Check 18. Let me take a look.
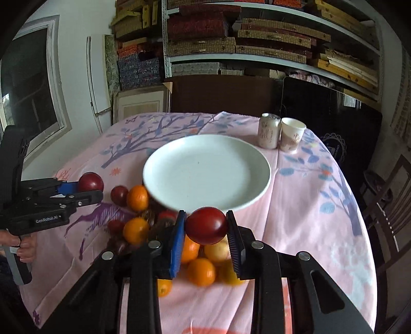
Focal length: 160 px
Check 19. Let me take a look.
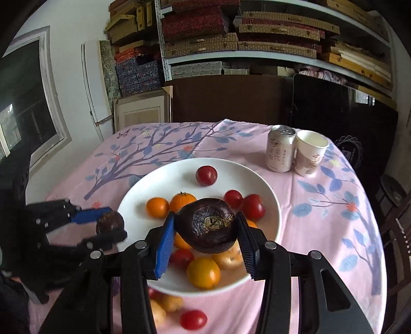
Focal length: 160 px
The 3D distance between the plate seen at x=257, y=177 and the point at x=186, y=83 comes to 1058 mm.
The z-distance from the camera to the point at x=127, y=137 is 556 mm.
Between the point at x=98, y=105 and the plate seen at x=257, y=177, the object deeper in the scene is the point at x=98, y=105.
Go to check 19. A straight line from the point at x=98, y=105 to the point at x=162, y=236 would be 1598 mm long.
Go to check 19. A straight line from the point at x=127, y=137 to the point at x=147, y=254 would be 587 mm long.
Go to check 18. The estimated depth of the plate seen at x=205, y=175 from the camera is 335 mm.
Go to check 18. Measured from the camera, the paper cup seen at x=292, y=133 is 362 mm away.
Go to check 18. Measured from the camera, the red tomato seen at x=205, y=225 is 106 mm away.
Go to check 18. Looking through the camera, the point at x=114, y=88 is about 1274 mm away.
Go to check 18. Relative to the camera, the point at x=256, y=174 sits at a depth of 320 mm.
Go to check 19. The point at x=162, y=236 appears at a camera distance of 88 mm.
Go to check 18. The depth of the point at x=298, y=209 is 250 mm.
